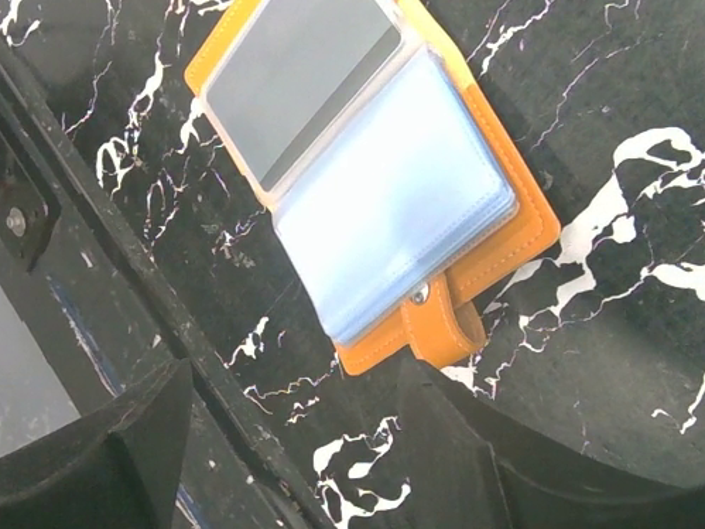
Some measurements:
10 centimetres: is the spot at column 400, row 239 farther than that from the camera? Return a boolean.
True
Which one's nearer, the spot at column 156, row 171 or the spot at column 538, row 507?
That's the spot at column 538, row 507.
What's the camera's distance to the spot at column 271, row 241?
Roughly 27.6 centimetres.
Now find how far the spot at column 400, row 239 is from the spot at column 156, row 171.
Straight line: 16.2 centimetres.
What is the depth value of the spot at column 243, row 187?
The depth is 28.0 centimetres.
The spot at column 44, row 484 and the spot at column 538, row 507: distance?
I get 5.6 centimetres.
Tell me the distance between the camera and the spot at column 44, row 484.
I'd say 6.9 centimetres.
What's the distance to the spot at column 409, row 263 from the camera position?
21.0 centimetres from the camera.
